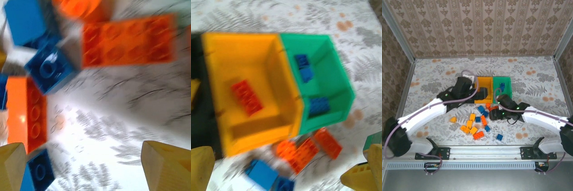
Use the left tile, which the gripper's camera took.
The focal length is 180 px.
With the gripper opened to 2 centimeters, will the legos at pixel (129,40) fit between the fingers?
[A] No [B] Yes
[A] No
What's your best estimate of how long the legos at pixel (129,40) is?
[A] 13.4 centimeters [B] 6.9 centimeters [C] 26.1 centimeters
[B] 6.9 centimeters
